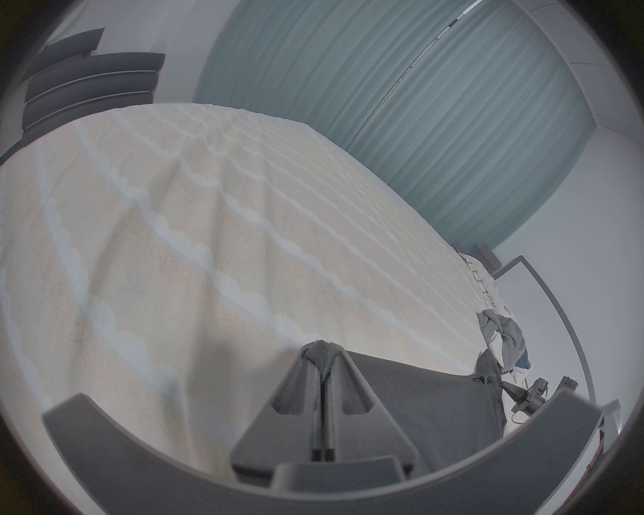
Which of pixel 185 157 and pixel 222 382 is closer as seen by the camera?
pixel 222 382

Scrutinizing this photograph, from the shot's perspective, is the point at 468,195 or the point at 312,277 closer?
the point at 312,277

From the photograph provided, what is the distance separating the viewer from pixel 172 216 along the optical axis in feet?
0.397

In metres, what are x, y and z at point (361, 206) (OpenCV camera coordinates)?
(0.094, -0.119, 0.394)

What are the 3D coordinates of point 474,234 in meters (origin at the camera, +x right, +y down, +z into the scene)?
(1.472, -0.219, 1.330)

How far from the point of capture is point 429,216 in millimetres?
1341

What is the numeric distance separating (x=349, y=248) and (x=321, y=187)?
16.0 cm

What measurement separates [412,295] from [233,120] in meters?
0.562

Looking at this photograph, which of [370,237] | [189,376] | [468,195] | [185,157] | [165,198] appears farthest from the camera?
[468,195]

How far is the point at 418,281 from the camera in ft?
1.066

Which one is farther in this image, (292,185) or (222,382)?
(292,185)

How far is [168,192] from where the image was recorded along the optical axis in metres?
0.129

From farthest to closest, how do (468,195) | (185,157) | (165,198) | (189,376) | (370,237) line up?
(468,195), (370,237), (185,157), (165,198), (189,376)

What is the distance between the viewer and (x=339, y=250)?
0.753 feet

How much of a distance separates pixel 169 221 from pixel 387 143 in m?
1.423

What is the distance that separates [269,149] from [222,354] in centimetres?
37.8

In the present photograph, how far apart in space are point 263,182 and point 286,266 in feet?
0.464

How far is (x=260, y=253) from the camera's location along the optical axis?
153 mm

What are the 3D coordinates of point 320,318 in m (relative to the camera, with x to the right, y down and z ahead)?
(-0.001, 0.053, 0.147)

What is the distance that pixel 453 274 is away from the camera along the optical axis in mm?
591

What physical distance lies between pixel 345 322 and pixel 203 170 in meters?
0.239

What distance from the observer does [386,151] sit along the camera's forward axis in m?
1.133

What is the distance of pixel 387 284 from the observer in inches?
9.76
